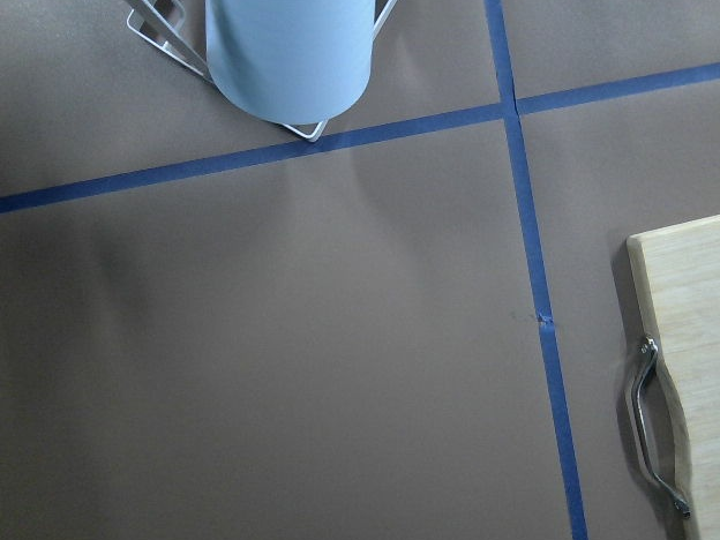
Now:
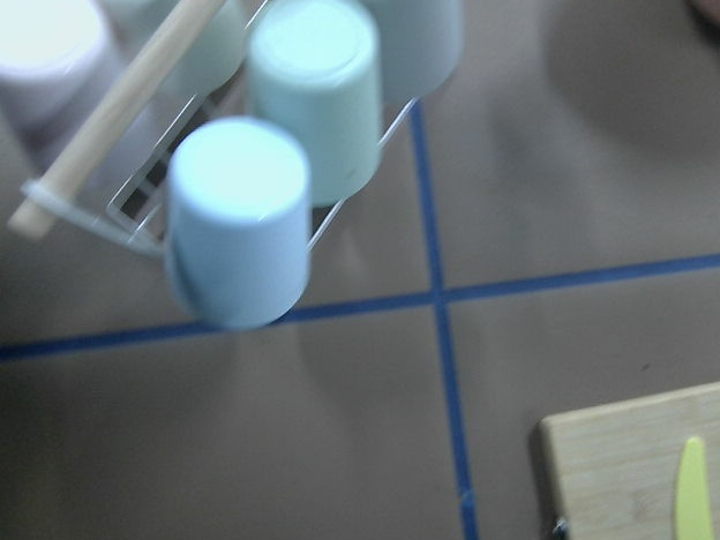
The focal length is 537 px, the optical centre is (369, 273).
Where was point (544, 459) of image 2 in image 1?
[630, 280]
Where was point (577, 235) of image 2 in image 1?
[670, 27]
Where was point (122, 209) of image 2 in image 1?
[147, 28]
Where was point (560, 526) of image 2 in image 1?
[649, 344]
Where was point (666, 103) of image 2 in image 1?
out of view
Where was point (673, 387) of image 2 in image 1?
out of view
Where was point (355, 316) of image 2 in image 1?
[417, 136]
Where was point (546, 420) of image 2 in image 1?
[634, 236]
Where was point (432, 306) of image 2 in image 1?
[502, 119]
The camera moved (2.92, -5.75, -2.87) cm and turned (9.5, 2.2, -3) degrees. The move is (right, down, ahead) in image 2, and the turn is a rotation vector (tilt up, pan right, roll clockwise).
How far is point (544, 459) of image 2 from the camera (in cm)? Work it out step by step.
In image 1: (630, 280)
Lens distortion: small
With the camera's turn undone = (630, 280) rotated by (-9.5, -2.2, 3) degrees = (606, 382)
Parallax in y = 382 − 459 = -77 px
Pixels from centre = 382 − 273 = 109 px
Depth = (focal length × move down − pixels from centre × move ahead) / parallax = (537 × (-5.75) − 109 × (-2.87)) / (-77) = (-3087.75 − (-312.83)) / (-77) = -2774.92 / (-77) = 36.0 cm
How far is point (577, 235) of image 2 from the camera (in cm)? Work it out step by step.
In image 1: (670, 27)
Lens distortion: small
With the camera's turn undone = (670, 27) rotated by (-9.5, -2.2, 3) degrees = (637, 146)
Parallax in y = 146 − 235 = -89 px
Pixels from centre = 146 − 273 = -127 px
Depth = (focal length × move down − pixels from centre × move ahead) / parallax = (537 × (-5.75) − (-127) × (-2.87)) / (-89) = (-3087.75 − 364.49) / (-89) = -3452.24 / (-89) = 38.8 cm
